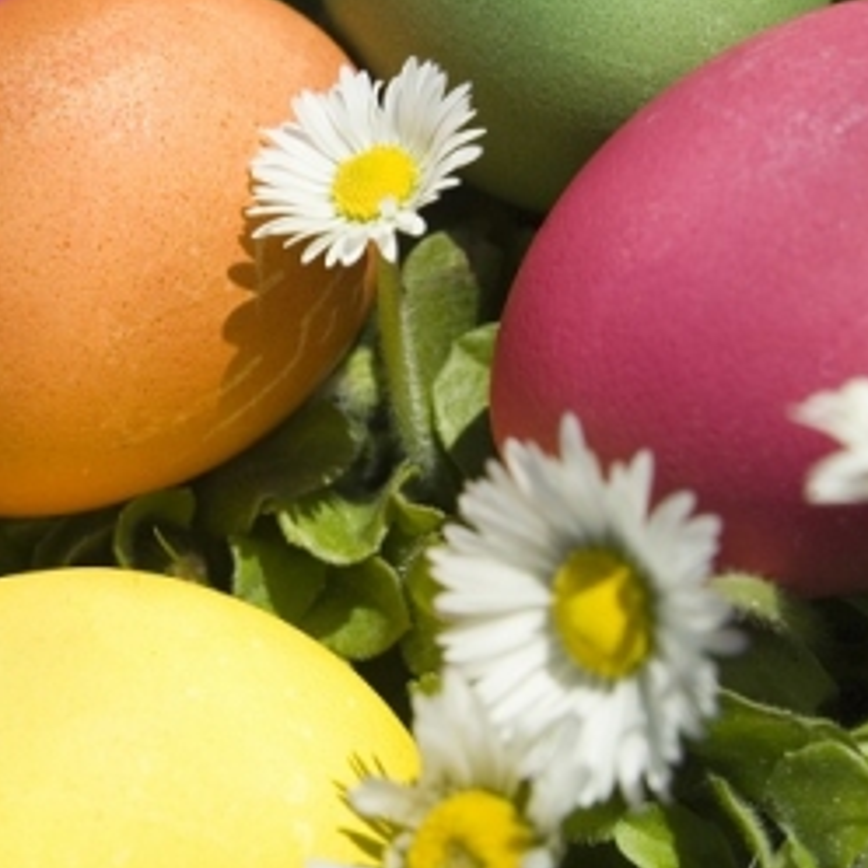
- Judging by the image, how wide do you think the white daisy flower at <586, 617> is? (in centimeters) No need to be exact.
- about 3 cm
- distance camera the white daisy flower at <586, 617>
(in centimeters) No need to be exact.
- about 23 cm
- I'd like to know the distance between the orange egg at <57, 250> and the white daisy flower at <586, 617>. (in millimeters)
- about 56 mm
